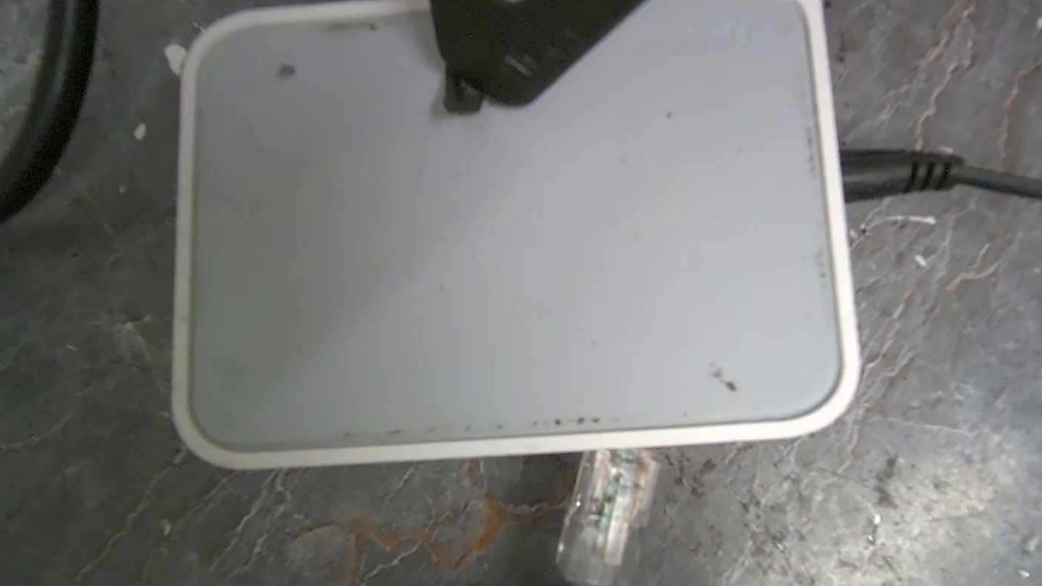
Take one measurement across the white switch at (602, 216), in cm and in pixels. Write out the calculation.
Physical size ≈ 10.9 cm
Edges: (175, 253), (842, 196)
Size in the image = √((842 − 175)² + (253 − 196)²) = 669 px
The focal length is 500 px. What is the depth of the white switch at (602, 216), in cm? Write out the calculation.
Distance from the camera = focal length × physical size ÷ size in the image = 500 × 10.9 ÷ 669 = 8.1 cm
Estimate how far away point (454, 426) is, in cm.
8.0
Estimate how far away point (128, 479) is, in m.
0.10
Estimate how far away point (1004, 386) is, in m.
0.10
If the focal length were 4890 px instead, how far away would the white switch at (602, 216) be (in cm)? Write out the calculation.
Distance from the camera = focal length × physical size ÷ size in the image = 4890 × 10.9 ÷ 669 = 79.7 cm
